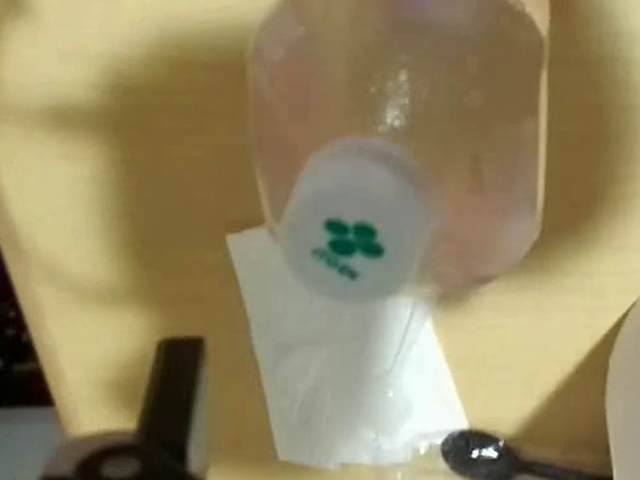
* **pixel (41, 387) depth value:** 1526 mm.
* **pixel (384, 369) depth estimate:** 557 mm.
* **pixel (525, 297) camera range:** 523 mm.
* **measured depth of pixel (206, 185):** 536 mm.
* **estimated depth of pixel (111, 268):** 570 mm.
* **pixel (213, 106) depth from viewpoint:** 515 mm.
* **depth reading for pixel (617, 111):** 473 mm.
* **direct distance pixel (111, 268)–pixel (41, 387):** 1033 mm.
